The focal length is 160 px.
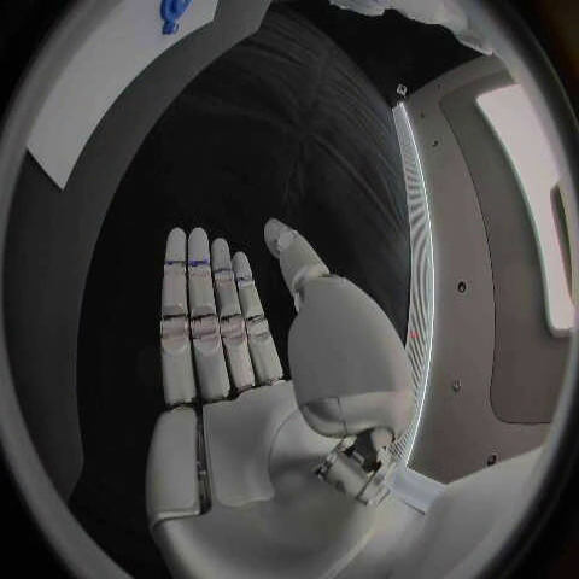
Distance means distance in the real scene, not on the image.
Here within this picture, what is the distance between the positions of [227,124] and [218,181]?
265 millimetres

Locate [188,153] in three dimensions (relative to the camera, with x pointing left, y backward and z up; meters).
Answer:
(0.373, -0.483, 0.419)

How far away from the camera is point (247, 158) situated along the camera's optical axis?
0.596m

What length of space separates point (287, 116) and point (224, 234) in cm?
68.0

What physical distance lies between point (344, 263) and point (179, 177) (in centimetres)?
77.5

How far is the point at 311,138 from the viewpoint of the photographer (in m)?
0.773

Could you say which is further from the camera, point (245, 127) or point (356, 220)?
point (356, 220)

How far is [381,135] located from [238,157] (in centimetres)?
161.8

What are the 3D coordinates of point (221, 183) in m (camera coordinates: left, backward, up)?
(0.240, -0.541, 0.317)

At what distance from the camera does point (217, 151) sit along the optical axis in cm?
53.9

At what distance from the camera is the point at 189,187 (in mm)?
485

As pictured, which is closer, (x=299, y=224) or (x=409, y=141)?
(x=299, y=224)

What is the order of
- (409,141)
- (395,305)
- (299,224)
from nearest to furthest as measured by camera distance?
(299,224)
(395,305)
(409,141)

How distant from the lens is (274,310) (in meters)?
0.591

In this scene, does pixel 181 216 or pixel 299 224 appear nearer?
pixel 181 216

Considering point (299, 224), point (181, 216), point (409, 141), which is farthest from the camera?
point (409, 141)

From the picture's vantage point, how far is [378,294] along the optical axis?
86.4cm

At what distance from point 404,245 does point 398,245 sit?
116mm

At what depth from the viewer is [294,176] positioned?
69.2 cm

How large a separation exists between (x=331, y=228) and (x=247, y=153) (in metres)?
0.474

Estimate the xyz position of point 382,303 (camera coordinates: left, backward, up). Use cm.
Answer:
(-59.0, -87.6, -7.1)

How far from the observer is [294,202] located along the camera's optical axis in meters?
0.679

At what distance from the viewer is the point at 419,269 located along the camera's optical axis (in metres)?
1.050
